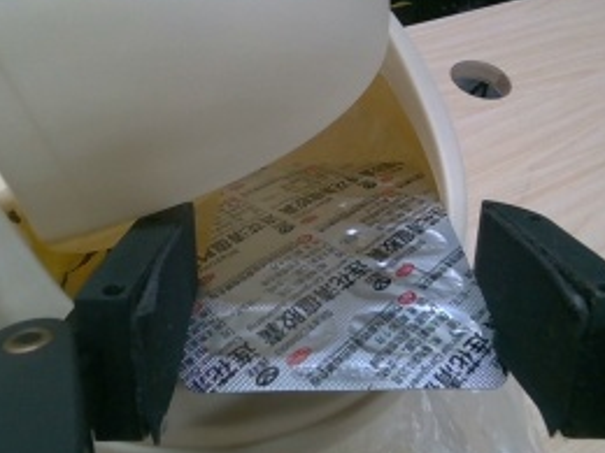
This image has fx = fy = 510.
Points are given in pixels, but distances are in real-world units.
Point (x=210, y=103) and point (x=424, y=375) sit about 6.0cm from each other.
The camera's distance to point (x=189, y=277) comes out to 9.2cm.
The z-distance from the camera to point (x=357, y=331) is 9.2cm.
